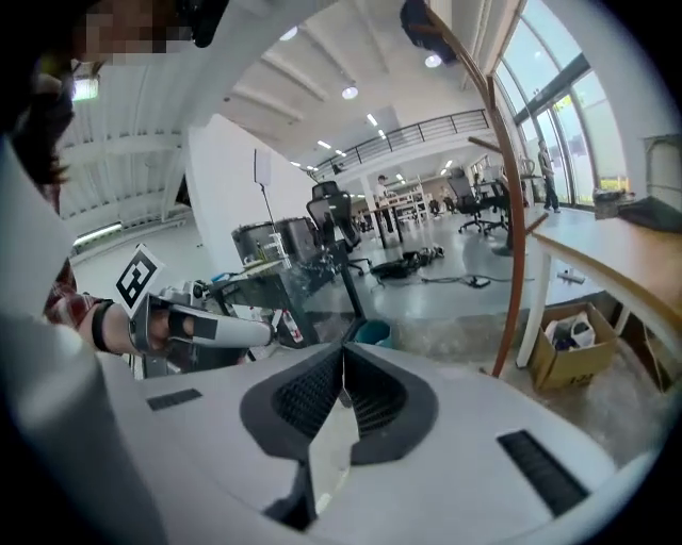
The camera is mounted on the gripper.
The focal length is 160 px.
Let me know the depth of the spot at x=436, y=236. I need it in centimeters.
278.6cm

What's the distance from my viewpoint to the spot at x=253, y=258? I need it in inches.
53.4in

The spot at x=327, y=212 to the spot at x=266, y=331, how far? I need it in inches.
71.4in

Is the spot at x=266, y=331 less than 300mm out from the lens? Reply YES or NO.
YES

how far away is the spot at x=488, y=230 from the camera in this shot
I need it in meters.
2.172m

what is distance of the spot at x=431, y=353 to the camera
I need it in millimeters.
949mm

